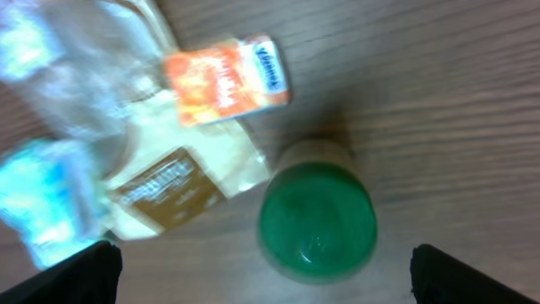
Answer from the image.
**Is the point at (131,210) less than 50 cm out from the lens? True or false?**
True.

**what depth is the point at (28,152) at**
Maybe 24.5 cm.

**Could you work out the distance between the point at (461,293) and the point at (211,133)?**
Close to 19.0 cm.

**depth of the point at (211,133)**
It's about 23.0 cm away.

